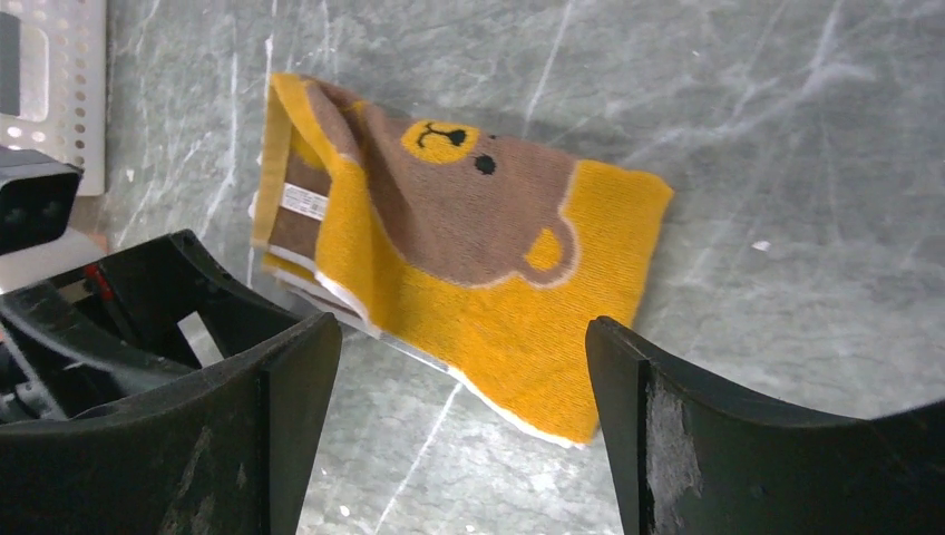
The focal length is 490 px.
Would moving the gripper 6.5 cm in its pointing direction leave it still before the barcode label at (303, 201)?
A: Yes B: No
A: Yes
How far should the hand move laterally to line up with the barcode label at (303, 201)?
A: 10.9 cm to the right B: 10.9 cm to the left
B: 10.9 cm to the left
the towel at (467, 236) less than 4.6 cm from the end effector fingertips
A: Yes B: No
B: No
